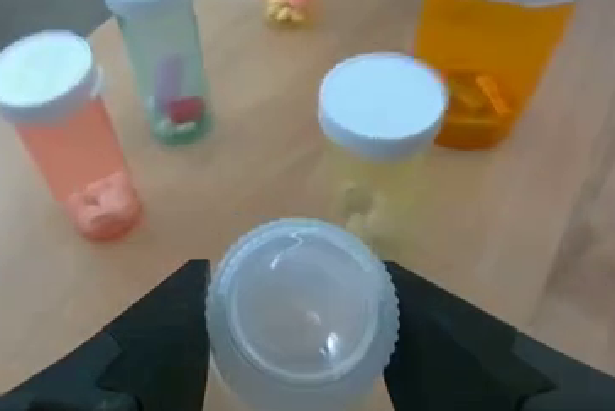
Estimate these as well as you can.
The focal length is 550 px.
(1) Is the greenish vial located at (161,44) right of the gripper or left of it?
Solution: Left.
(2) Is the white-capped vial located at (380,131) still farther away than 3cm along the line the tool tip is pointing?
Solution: No.
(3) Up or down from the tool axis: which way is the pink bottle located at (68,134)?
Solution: Up.
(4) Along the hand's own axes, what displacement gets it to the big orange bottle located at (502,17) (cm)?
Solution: Right: 6.0cm / up: 4.8cm / forward: 5.8cm.
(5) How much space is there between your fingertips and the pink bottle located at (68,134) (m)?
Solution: 0.071m.
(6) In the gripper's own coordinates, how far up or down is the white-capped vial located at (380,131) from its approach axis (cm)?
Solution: Up: 2.7cm.
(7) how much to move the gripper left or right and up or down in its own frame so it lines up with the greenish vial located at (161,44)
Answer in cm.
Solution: Left: 3.5cm / up: 4.0cm.
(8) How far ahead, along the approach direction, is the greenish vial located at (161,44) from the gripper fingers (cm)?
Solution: 7.3cm.
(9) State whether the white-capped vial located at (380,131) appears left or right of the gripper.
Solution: Right.
